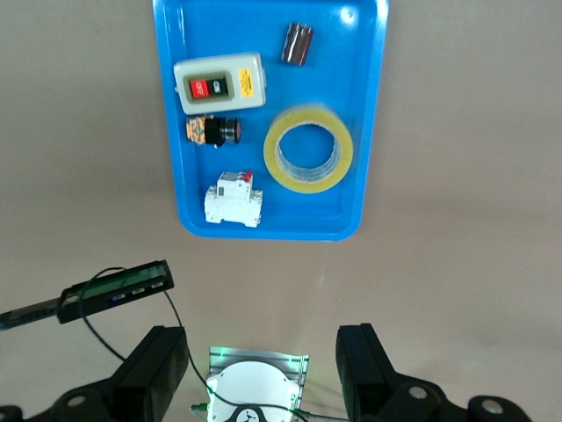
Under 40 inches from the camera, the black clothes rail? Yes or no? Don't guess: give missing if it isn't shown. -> missing
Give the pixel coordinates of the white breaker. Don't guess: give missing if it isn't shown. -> [233, 200]
